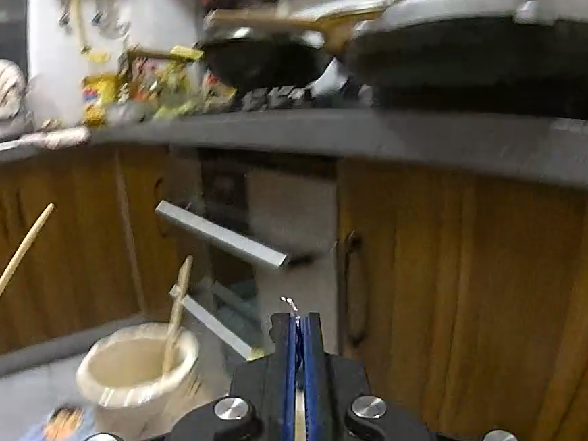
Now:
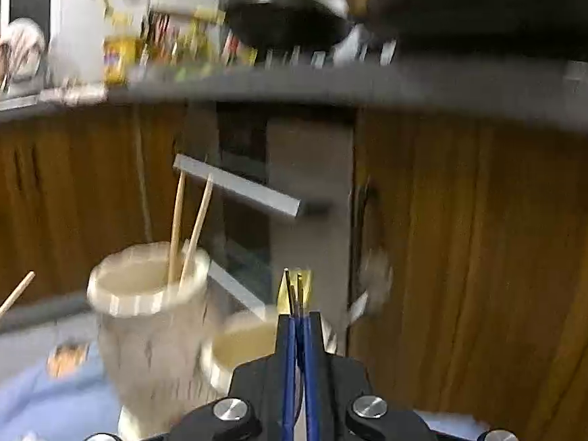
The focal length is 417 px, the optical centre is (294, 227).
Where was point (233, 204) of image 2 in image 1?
[218, 252]
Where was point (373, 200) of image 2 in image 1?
[358, 251]
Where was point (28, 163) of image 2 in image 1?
[11, 208]
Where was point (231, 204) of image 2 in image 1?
[216, 251]
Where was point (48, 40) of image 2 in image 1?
[27, 81]
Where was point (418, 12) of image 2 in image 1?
[397, 62]
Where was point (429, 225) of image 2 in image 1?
[416, 274]
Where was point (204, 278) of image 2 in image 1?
[192, 360]
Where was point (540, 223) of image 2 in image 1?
[527, 272]
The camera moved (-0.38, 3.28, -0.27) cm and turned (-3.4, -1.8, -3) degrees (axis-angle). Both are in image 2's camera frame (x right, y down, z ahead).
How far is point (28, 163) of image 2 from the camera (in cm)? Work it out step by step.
In image 1: (11, 208)
Lens distortion: too large to triangulate
Estimated depth ≈ 112.9 cm
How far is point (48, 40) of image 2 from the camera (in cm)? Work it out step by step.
In image 1: (27, 81)
Lens distortion: too large to triangulate
Estimated depth ≈ 146.7 cm
